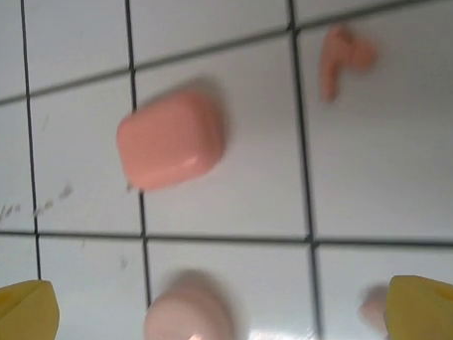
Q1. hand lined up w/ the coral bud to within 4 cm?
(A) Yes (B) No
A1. (B) No

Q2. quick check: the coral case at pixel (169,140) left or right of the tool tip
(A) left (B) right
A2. (A) left

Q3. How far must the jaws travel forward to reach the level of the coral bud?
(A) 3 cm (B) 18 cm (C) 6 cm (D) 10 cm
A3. (D) 10 cm

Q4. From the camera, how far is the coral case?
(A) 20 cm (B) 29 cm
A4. (A) 20 cm

